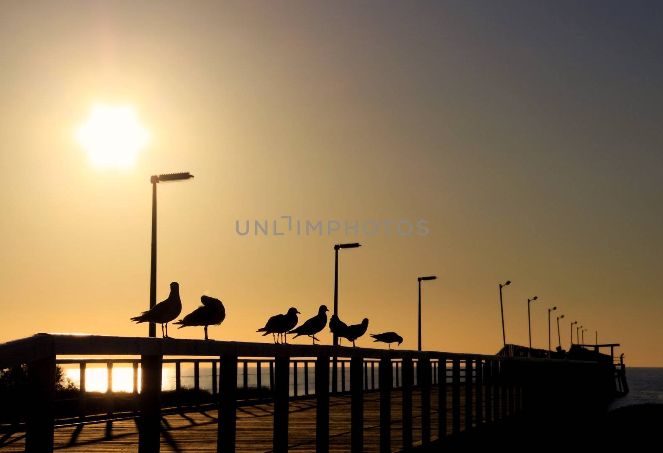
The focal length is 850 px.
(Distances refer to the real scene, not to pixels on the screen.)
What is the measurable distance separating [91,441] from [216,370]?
332 centimetres

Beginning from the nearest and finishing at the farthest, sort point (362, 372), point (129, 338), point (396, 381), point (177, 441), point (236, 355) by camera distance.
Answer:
point (129, 338)
point (236, 355)
point (362, 372)
point (177, 441)
point (396, 381)

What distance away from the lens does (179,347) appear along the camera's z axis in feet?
18.2

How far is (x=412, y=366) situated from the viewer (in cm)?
1184

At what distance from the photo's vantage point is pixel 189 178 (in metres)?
25.9

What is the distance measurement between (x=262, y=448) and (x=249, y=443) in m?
1.33

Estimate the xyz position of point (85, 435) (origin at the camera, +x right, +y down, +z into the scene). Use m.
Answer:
(-4.06, 3.45, 13.96)

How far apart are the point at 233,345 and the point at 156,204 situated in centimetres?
2050

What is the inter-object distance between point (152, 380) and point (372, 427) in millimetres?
6884

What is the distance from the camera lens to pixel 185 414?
61.1 feet

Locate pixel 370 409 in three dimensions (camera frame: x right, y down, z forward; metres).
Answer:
(0.55, 2.61, 12.07)

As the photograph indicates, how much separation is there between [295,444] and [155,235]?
1612cm

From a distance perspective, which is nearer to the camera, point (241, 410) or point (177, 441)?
point (177, 441)

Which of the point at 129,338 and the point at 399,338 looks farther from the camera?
the point at 399,338

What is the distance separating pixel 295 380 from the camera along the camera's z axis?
2296 centimetres

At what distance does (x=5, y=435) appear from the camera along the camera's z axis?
42.0ft

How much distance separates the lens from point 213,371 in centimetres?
1461

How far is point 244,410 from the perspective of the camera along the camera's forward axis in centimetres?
1900

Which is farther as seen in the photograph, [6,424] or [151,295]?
[151,295]

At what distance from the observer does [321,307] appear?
1545 cm

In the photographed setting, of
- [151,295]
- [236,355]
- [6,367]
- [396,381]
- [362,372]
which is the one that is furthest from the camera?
[151,295]

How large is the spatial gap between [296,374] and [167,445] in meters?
10.9

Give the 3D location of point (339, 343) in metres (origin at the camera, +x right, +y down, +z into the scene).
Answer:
(0.16, 2.53, 18.35)
